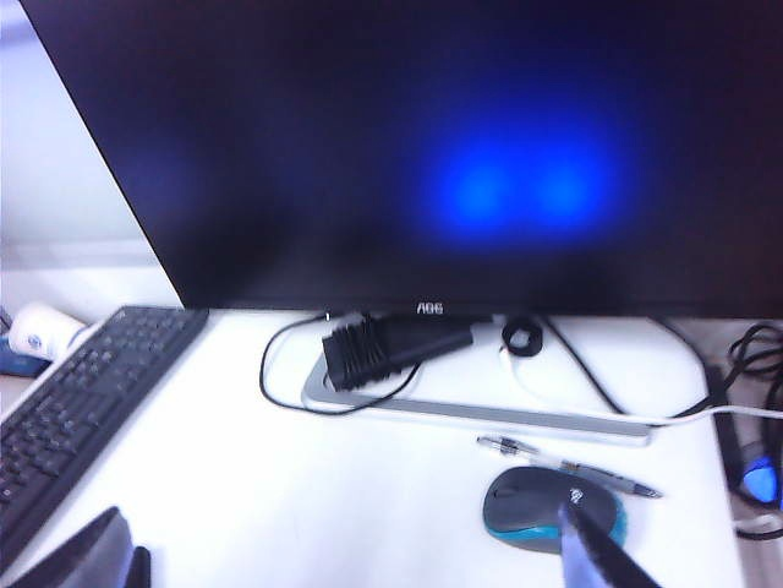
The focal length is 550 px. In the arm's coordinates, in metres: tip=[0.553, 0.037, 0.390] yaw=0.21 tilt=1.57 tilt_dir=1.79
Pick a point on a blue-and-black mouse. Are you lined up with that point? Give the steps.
Blue-and-black mouse: pixel (552, 505)
Where the gripper would land if lowered vertically: below the picture
Error right in the picture ≈ 0.055 m
Error up in the picture ≈ 0.187 m
Picture right, in the arm's axes = (cos(yaw), sin(yaw)) = (cos(0.21), sin(0.21)) = (0.978, 0.208)
Picture up, in the arm's axes = (-sin(yaw), cos(yaw)) = (-0.208, 0.978)
Move = error right × picture right + error up × picture up = 0.055 × (0.978, 0.208) + 0.187 × (-0.208, 0.978) = (0.015, 0.194) m
New position = tip + move = (0.553, 0.037) + (0.015, 0.194) = (0.568, 0.231) m
Distance to move = √(0.015² + 0.194²) = 0.195 m
Lined up (within 0.02 m)? 0.195 ≥ 0.02, so no
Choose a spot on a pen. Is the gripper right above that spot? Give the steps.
Pen: pixel (569, 464)
Where the gripper would land if lowered vertically: below the picture
Error right in the picture ≈ 0.077 m
Error up in the picture ≈ 0.236 m
Picture right, in the arm's axes = (cos(yaw), sin(yaw)) = (cos(0.21), sin(0.21)) = (0.978, 0.208)
Picture up, in the arm's axes = (-sin(yaw), cos(yaw)) = (-0.208, 0.978)
Move = error right × picture right + error up × picture up = 0.077 × (0.978, 0.208) + 0.236 × (-0.208, 0.978) = (0.026, 0.247) m
New position = tip + move = (0.553, 0.037) + (0.026, 0.247) = (0.579, 0.284) m
Distance to move = √(0.026² + 0.247²) = 0.248 m
Lined up (within 0.02 m)? 0.248 ≥ 0.02, so no
